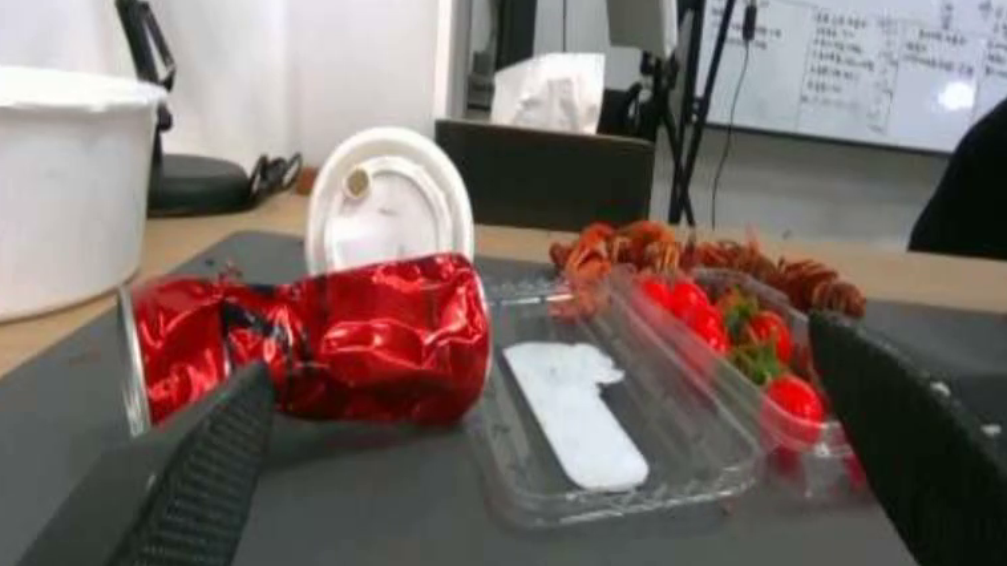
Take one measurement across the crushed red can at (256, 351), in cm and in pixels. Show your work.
Physical size ≈ 12.7 cm
Opposite edges: (127, 360), (488, 335)
Apparent size = √((488 − 127)² + (360 − 335)²) = 362 px
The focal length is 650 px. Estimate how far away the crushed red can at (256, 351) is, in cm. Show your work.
Depth = focal length × physical size ÷ apparent size = 650 × 12.7 ÷ 362 = 22.8 cm
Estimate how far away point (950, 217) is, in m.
1.711
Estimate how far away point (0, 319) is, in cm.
33.2
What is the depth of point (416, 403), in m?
0.258
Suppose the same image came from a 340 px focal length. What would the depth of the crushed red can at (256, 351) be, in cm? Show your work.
Depth = focal length × physical size ÷ apparent size = 340 × 12.7 ÷ 362 = 11.9 cm
